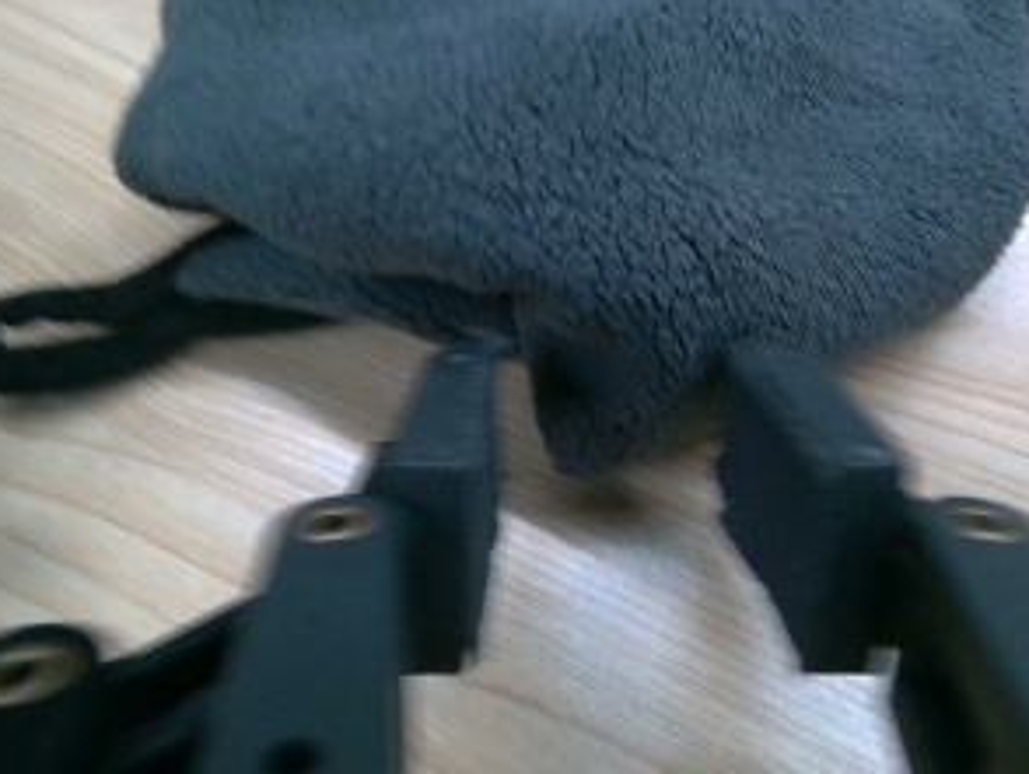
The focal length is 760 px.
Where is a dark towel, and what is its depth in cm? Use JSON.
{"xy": [621, 148], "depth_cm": 10.8}
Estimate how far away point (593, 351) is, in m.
0.09
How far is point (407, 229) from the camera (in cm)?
8.9
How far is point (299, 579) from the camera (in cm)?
6.1
